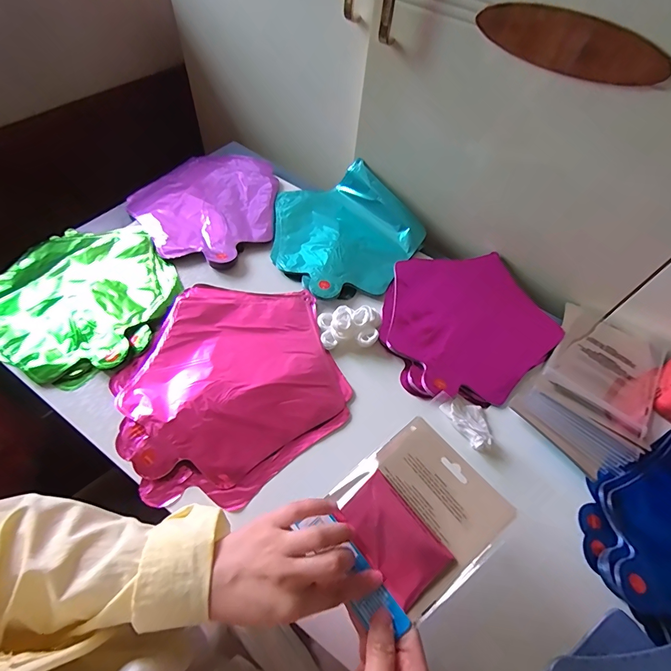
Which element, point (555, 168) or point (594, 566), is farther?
point (555, 168)

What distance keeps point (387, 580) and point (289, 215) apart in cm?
51.9

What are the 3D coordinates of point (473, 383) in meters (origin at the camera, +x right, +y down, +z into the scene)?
(0.170, 0.059, 0.467)

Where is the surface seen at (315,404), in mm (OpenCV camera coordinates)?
(-24, 81, 441)

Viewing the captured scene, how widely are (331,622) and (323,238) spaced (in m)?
0.48

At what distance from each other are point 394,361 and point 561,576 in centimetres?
27.7

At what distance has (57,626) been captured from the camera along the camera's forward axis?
28.2cm

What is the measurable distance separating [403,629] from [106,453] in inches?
13.02

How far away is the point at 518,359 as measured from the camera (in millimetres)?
490

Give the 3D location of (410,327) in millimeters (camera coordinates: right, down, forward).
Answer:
(100, -11, 508)

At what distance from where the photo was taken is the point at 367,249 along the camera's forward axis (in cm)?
58.6

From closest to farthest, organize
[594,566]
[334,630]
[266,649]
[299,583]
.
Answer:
[299,583] < [334,630] < [594,566] < [266,649]

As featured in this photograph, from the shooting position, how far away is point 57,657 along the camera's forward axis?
254 mm

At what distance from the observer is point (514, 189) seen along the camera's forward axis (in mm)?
630

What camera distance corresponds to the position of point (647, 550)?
385 mm

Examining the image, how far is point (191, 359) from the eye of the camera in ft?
1.47

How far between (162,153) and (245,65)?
330 mm

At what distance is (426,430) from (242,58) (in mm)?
1106

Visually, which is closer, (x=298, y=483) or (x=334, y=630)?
(x=334, y=630)

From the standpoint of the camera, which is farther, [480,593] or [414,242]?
[414,242]

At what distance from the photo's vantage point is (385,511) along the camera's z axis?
0.33m

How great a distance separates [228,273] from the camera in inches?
21.54

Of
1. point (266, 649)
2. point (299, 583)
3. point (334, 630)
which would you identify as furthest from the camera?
point (266, 649)
